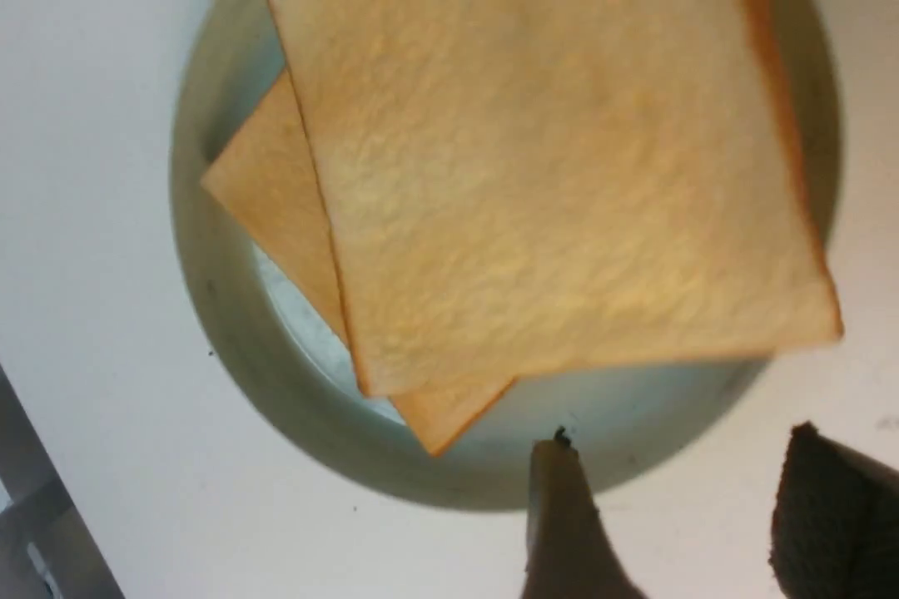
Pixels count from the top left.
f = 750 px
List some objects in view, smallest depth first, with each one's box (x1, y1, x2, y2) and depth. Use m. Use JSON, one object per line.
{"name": "toast bread slice", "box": [270, 0, 842, 394], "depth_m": 0.188}
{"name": "toast bread slice", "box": [201, 72, 512, 455], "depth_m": 0.237}

